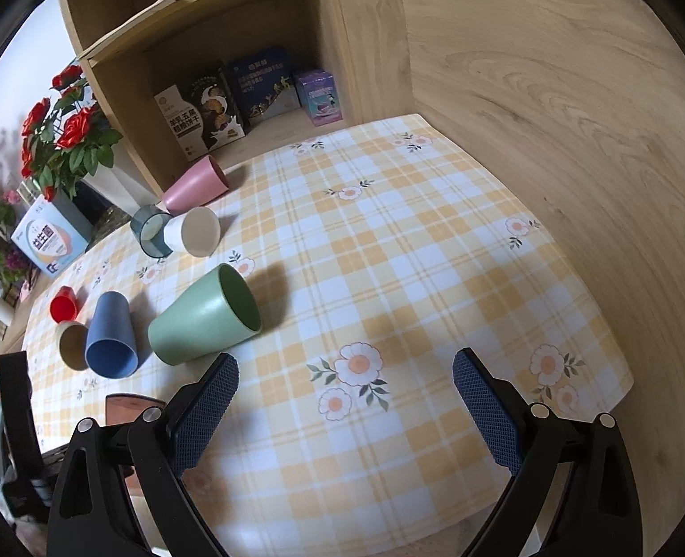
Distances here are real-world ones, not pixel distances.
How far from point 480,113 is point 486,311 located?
11.09 inches

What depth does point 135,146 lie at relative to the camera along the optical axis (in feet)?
1.205

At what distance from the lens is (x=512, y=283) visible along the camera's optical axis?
24.0 cm

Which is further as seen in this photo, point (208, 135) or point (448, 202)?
point (208, 135)

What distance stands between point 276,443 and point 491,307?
0.746ft

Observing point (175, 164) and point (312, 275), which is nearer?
point (312, 275)

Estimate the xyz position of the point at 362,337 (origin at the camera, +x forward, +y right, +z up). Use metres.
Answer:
(0.239, 0.017, -0.052)

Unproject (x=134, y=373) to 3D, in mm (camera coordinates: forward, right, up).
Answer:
(256, -259, -117)

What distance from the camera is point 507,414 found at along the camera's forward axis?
64mm

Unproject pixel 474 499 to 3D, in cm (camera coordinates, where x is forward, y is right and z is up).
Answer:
(14.1, 10.1, -16.7)

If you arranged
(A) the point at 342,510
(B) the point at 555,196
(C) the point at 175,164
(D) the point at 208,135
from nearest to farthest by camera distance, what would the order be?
(A) the point at 342,510 → (B) the point at 555,196 → (C) the point at 175,164 → (D) the point at 208,135

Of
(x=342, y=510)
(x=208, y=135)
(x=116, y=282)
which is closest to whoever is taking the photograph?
(x=342, y=510)

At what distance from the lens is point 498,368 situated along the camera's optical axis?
0.651ft

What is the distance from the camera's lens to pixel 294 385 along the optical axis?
22.4 cm

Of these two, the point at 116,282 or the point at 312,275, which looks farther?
the point at 116,282

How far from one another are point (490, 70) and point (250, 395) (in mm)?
457

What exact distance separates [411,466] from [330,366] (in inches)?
4.30

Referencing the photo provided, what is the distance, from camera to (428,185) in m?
0.343

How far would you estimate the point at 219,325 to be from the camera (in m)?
0.213

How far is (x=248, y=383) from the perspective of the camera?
23.2 centimetres

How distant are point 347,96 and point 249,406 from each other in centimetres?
53.4

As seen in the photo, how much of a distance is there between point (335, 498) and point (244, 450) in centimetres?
8.9

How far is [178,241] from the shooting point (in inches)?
11.93
